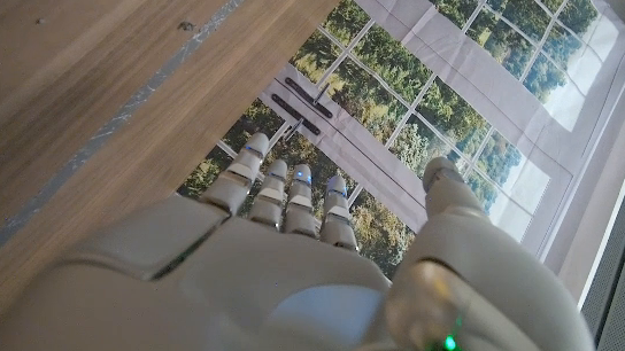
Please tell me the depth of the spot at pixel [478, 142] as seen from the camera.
~59.9 centimetres
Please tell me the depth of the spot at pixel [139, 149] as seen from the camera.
~32.4 centimetres
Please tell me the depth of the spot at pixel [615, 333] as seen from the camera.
~94.2 centimetres
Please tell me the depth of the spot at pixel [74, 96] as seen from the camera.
~21.0 centimetres
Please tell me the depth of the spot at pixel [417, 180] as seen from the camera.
~56.8 centimetres
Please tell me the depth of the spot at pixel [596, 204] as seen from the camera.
~60.8 centimetres
